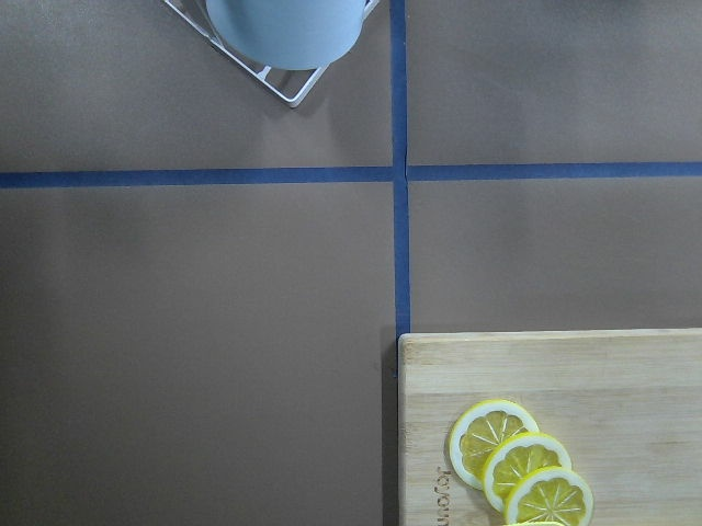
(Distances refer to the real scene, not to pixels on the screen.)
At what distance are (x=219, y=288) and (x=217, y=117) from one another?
11.1 cm

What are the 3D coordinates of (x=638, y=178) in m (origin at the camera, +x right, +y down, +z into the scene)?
(0.193, -0.059, 0.342)

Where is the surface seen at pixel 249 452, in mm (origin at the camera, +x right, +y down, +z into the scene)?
(-68, 124, 338)

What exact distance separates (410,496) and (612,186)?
0.245 metres

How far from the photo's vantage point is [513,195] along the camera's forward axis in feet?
1.114

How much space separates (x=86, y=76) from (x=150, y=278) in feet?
0.448

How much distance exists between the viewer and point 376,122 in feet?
1.098

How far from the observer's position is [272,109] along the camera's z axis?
33.2 cm

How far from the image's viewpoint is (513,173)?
33.9cm

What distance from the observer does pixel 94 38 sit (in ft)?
1.069

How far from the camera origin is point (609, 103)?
0.340 meters

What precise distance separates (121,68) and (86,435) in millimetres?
240

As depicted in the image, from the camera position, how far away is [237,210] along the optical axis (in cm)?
33.3

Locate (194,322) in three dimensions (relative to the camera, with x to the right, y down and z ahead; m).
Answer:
(-0.103, 0.037, 0.334)

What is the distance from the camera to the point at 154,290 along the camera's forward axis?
0.333 metres

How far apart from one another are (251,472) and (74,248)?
18.7 cm

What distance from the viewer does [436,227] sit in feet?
1.110

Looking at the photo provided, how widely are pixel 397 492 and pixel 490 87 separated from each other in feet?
0.910
